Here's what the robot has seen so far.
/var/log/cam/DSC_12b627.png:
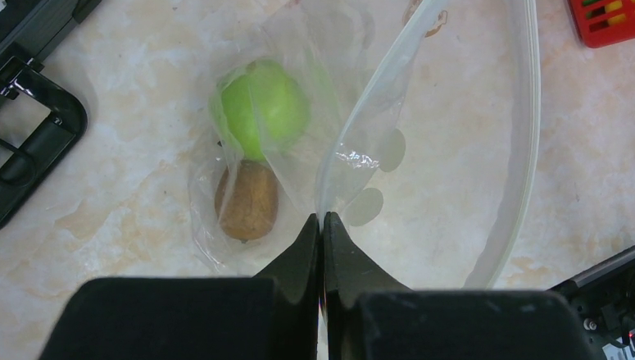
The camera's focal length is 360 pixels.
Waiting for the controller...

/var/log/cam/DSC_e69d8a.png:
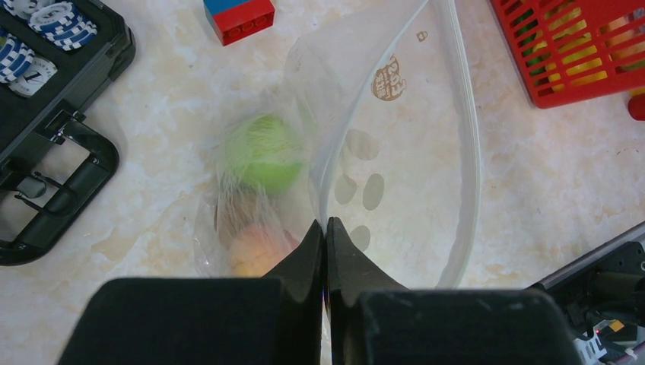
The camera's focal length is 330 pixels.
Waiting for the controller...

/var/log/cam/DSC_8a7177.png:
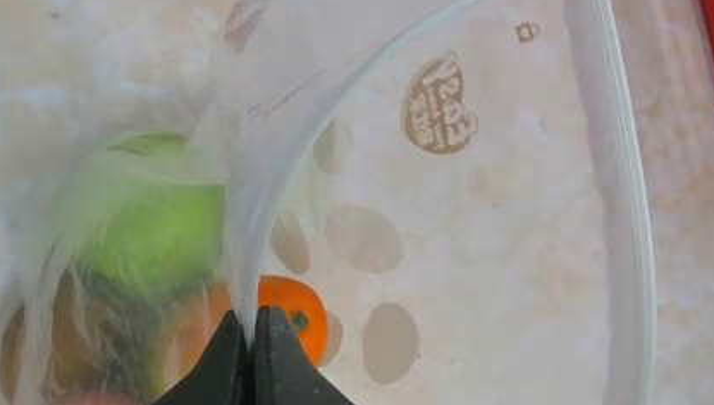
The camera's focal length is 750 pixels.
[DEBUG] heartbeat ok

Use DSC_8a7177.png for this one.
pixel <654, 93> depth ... 51 centimetres
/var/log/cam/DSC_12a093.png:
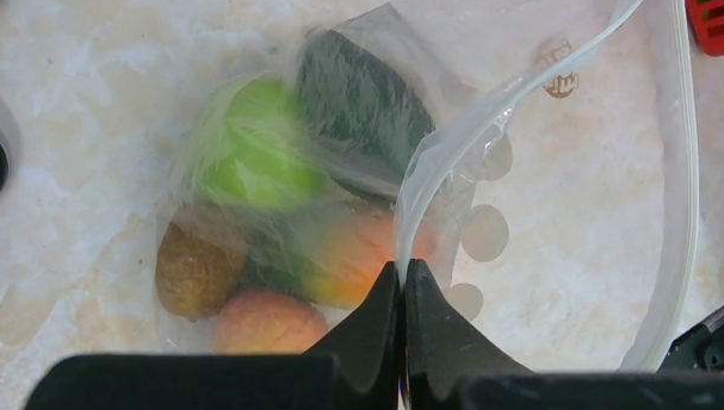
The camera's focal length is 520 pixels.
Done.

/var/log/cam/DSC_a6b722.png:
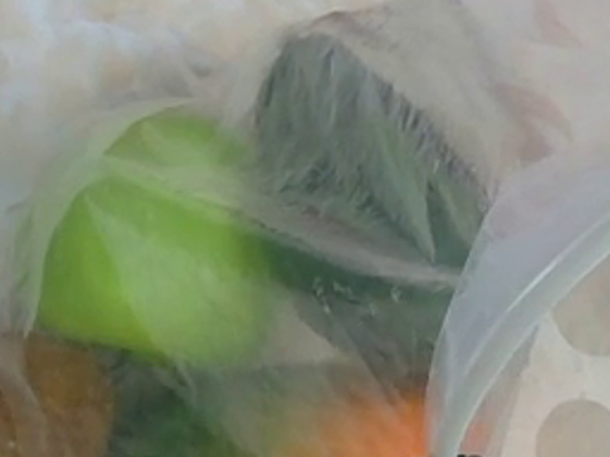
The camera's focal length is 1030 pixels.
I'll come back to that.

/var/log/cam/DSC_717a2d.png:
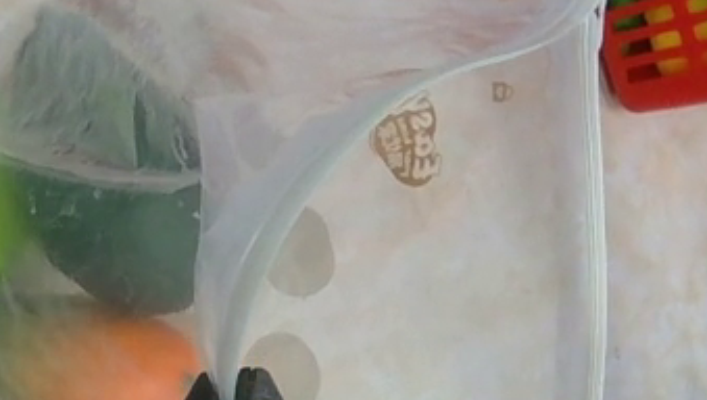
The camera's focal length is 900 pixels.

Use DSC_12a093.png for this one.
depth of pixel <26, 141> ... 30 centimetres
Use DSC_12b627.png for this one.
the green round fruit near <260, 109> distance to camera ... 28 centimetres
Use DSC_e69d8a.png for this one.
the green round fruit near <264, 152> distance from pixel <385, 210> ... 16 centimetres
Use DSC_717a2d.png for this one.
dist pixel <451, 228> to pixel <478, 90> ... 8 centimetres
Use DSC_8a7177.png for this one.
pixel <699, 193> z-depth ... 51 centimetres
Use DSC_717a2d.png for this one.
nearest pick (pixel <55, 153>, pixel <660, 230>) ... pixel <55, 153>
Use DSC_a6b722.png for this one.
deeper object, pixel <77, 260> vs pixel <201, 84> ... pixel <201, 84>
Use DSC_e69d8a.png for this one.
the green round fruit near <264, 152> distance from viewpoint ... 32 centimetres
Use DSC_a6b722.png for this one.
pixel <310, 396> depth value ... 27 centimetres
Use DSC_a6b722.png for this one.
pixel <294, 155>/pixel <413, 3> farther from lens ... pixel <413, 3>
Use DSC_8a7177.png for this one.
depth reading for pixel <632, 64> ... 50 centimetres
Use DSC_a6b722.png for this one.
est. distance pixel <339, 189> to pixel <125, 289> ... 6 centimetres
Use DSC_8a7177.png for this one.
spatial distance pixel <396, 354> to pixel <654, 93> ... 25 centimetres
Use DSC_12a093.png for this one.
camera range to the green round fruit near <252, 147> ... 26 centimetres
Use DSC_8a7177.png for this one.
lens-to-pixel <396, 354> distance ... 41 centimetres
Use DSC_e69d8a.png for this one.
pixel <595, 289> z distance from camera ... 43 centimetres
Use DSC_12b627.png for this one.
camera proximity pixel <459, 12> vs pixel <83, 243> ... pixel <83, 243>
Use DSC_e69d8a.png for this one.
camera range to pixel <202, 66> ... 36 centimetres
